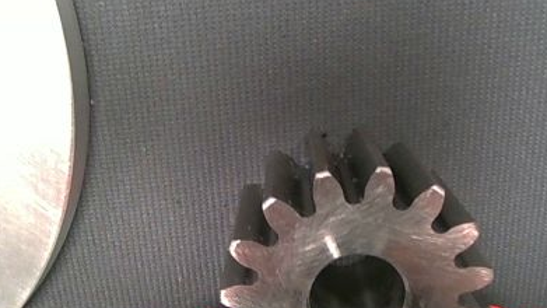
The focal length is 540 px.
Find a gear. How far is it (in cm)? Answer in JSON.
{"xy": [346, 245], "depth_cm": 7.8}
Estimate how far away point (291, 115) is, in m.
0.095
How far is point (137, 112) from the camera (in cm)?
9.4
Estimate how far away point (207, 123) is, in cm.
9.5
